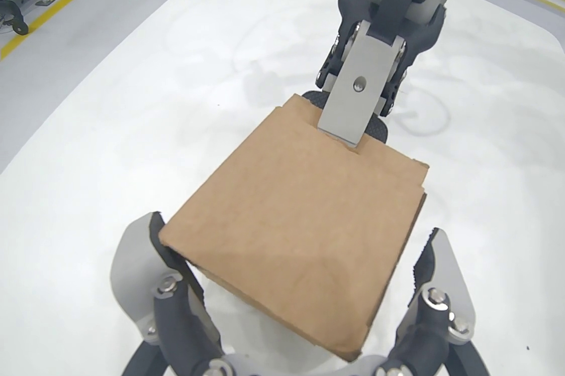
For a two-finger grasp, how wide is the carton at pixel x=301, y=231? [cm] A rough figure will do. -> I'd estimate 9 cm.
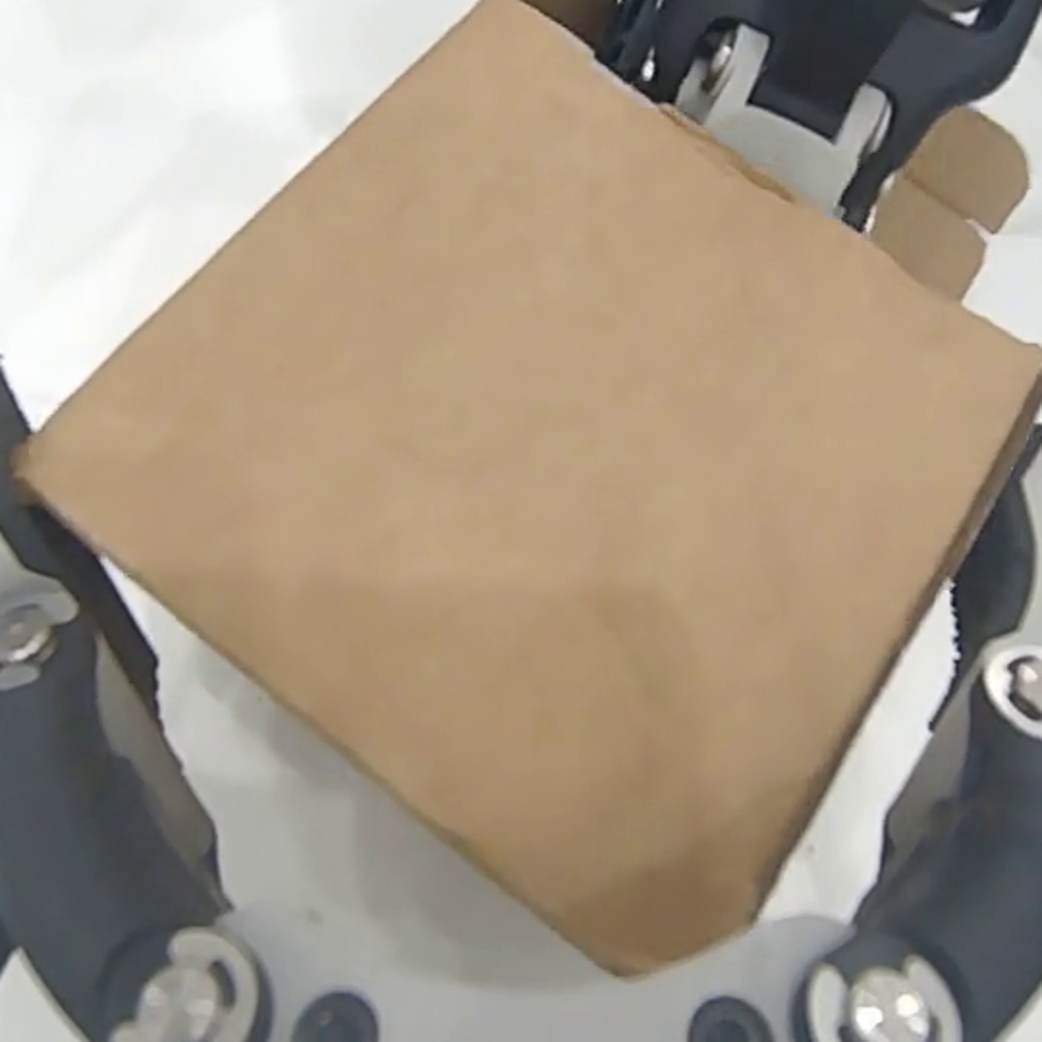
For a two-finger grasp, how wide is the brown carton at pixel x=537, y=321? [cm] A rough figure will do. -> I'd estimate 8 cm.
